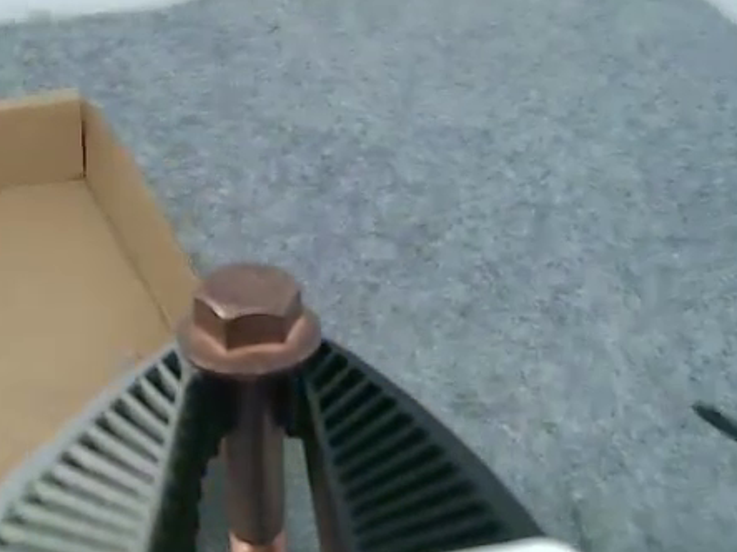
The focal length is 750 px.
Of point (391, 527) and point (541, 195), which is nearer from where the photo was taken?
point (391, 527)

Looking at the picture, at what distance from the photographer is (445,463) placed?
0.312ft

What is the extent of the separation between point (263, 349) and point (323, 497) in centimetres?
2.5

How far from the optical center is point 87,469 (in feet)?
0.30

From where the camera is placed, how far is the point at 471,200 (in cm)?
44.3

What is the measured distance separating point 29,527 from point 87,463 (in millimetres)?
11

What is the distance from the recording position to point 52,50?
446 mm

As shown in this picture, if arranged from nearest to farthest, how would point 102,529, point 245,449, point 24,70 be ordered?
point 102,529 → point 245,449 → point 24,70

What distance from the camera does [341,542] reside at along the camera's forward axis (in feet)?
0.28

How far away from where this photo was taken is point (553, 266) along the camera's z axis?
42.9cm

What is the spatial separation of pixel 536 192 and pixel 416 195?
80 millimetres

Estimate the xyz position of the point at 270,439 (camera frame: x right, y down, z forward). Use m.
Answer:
(-0.016, 0.026, 0.120)

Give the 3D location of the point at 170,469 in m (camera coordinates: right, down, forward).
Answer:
(-0.025, 0.024, 0.094)

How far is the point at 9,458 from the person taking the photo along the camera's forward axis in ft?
0.93

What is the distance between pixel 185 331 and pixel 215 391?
0.01 m

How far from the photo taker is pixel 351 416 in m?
0.10

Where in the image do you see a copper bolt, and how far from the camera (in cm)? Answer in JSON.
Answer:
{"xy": [248, 438], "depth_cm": 11.9}

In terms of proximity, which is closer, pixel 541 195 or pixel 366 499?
pixel 366 499
